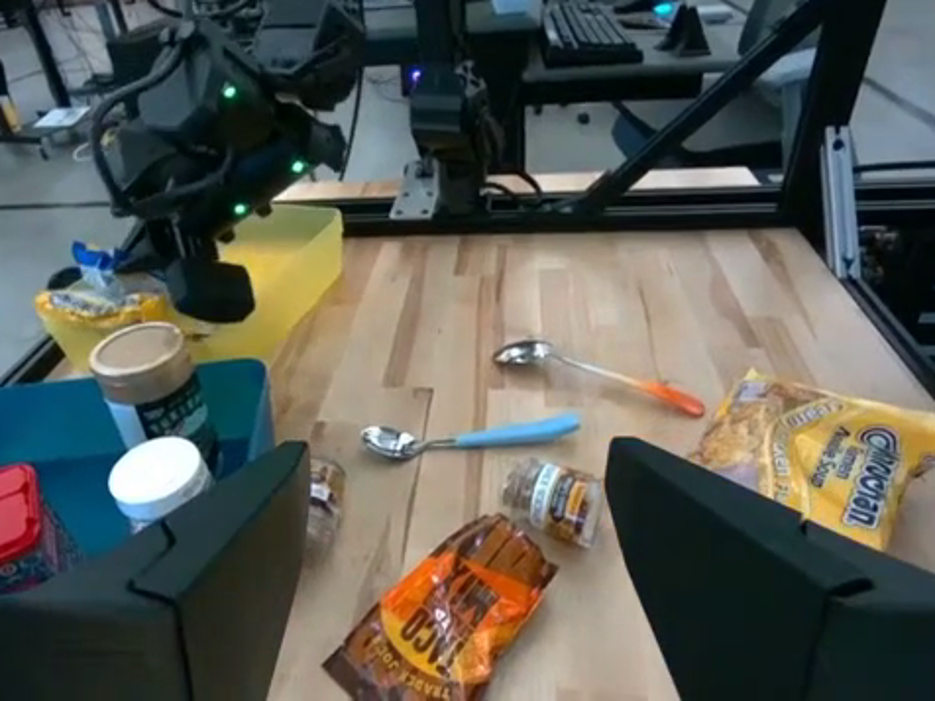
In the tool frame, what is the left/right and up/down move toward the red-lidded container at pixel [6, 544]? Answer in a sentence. To center the red-lidded container at pixel [6, 544] on the tool axis, the gripper moves 20.9 centimeters left and 14.3 centimeters down.
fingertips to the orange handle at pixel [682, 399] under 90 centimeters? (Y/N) Y.
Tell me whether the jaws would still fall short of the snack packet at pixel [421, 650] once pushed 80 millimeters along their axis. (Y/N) Y.
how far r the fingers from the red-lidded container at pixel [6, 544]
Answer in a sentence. From the fingertips, the distance to the red-lidded container at pixel [6, 544] comes to 30.4 centimeters.
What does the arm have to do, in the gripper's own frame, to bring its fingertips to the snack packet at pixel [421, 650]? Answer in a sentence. In the end effector's own frame, reaching the snack packet at pixel [421, 650] takes a move of 0.1 centimeters left, 19.9 centimeters down and 15.7 centimeters forward.
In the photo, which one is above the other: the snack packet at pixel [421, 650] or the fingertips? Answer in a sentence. In the photo, the fingertips are above the snack packet at pixel [421, 650].
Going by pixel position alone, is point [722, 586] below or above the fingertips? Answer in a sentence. In the camera image, point [722, 586] is below the fingertips.
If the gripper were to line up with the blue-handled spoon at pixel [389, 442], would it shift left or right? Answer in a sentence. Measured against the claw, the blue-handled spoon at pixel [389, 442] lies left.
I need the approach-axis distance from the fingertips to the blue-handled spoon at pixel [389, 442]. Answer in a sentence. The remaining forward travel before the fingers are even with the blue-handled spoon at pixel [389, 442] is 30.6 centimeters.
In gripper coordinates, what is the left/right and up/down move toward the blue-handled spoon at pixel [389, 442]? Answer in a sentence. To line the gripper up with the blue-handled spoon at pixel [389, 442] in its own frame, it should move 2.0 centimeters left and 15.8 centimeters down.
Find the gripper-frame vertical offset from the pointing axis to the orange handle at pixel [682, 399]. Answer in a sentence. The TCP, moving up or down in the tool frame to center on the orange handle at pixel [682, 399], needs to go 13.7 centimeters down.
